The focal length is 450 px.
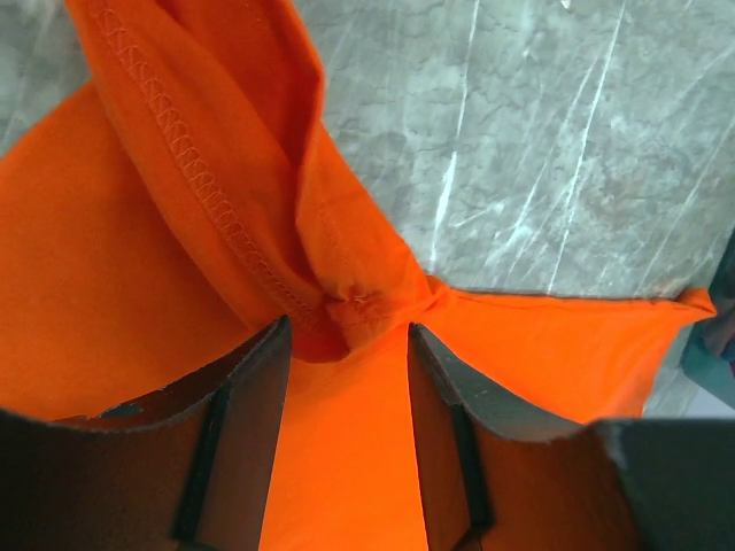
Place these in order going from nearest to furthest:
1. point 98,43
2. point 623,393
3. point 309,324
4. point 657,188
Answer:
point 98,43 < point 309,324 < point 657,188 < point 623,393

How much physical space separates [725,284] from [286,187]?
1.731 feet

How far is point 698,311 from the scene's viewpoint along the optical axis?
414 mm

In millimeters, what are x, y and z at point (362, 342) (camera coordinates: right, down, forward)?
(-1, 23, 163)

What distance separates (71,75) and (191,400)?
0.276 feet

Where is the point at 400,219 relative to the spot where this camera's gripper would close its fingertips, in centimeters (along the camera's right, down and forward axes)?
(2.0, -4.2, 3.5)

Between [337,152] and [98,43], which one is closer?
[98,43]

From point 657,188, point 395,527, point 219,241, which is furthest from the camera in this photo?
point 657,188

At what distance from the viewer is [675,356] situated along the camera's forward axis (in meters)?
0.51

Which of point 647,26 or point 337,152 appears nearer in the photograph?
point 337,152

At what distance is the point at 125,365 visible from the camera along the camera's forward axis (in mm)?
138

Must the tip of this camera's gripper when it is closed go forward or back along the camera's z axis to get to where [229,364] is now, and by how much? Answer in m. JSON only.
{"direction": "back", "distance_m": 0.046}

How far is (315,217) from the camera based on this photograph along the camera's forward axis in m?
0.14

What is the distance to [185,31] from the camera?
11.1 cm

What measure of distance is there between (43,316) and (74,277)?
0.042 feet

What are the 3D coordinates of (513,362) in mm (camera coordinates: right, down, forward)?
(92, 52, 278)

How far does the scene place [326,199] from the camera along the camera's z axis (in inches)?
5.74

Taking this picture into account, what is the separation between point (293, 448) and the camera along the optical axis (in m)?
0.20

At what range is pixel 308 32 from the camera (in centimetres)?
13.4

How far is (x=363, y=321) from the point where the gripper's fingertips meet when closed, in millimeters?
13

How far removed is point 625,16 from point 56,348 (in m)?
0.28

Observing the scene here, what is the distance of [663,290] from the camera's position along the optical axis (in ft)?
1.31

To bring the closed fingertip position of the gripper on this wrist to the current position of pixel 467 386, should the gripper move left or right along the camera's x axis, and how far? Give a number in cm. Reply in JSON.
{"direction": "right", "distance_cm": 2.7}

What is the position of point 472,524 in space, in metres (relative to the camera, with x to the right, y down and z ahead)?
(0.016, 0.036, 0.066)

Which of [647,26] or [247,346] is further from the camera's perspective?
[647,26]

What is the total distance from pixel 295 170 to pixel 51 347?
0.278ft

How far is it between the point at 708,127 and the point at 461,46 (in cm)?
26.2
